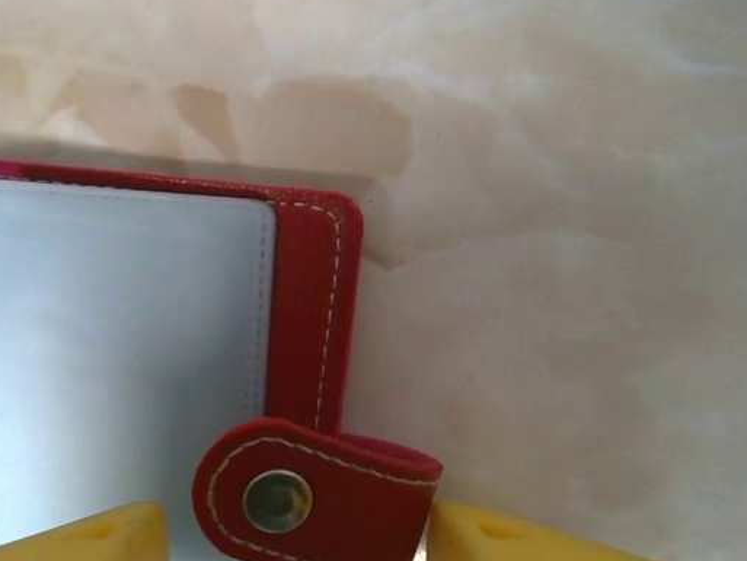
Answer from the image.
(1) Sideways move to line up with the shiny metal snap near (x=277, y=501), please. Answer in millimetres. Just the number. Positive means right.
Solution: -3
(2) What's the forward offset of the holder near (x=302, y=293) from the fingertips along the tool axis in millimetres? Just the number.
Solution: 20
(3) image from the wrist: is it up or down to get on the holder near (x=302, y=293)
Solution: up
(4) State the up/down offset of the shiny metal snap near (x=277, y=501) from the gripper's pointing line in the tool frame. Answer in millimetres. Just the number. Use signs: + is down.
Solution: -9
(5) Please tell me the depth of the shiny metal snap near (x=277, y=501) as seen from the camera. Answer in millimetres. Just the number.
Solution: 86
